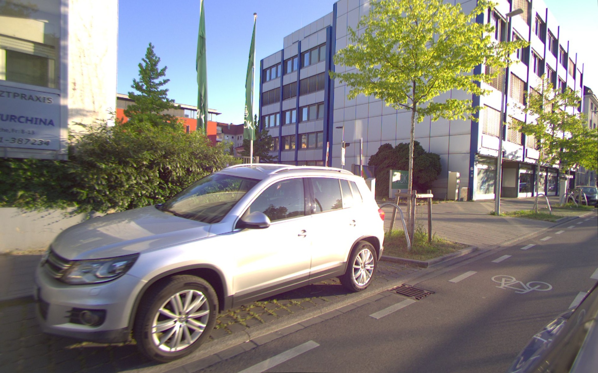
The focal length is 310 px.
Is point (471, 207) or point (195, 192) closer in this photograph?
point (195, 192)

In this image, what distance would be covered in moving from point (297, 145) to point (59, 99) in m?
34.1

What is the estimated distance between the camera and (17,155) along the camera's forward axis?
5243 mm

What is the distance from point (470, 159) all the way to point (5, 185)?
22.7 meters

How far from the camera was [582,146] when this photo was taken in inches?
783

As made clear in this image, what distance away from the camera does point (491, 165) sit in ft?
74.5

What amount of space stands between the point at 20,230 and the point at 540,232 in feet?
42.4

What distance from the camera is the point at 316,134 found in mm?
36923

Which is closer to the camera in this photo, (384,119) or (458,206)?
(458,206)

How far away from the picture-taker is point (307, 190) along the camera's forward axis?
3715 mm

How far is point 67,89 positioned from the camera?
5617 millimetres

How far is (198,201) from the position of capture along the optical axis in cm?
347

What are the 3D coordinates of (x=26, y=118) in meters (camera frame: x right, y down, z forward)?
(-4.54, -1.04, 5.22)

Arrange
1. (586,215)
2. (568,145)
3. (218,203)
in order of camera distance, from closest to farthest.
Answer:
1. (218,203)
2. (586,215)
3. (568,145)

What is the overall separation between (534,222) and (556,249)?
5148mm

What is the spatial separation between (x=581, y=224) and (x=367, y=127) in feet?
56.5

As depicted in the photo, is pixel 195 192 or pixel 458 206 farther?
pixel 458 206

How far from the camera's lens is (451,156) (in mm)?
21608

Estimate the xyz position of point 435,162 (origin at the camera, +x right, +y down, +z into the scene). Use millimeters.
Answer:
(9305, -1288, 20442)

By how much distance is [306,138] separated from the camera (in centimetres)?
3808

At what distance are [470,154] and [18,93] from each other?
22496 millimetres

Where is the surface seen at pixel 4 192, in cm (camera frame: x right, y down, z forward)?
(-490, 16, 522)

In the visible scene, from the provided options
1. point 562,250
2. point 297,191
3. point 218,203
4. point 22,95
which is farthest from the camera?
point 562,250
